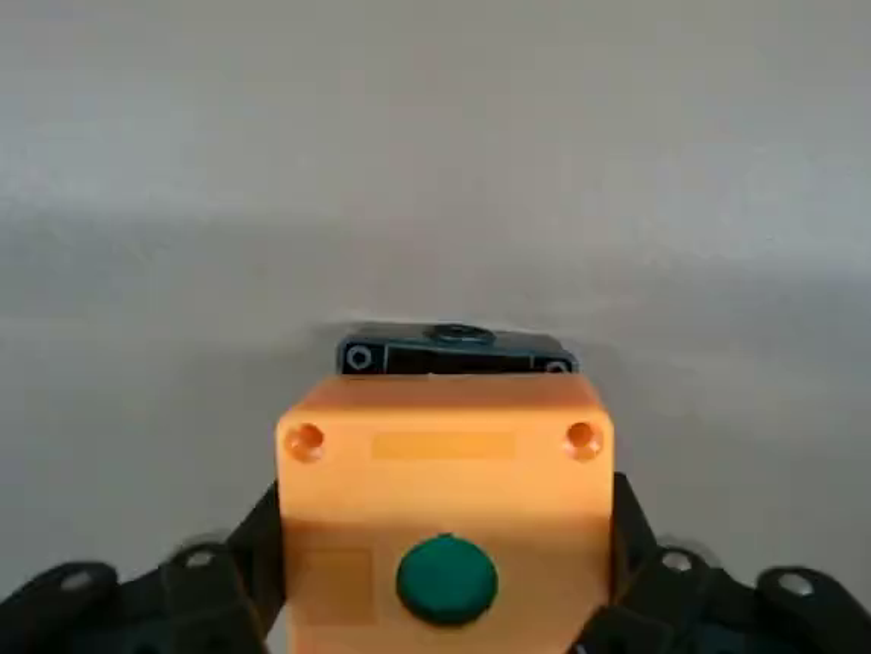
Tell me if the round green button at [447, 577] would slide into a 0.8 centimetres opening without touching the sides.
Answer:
no
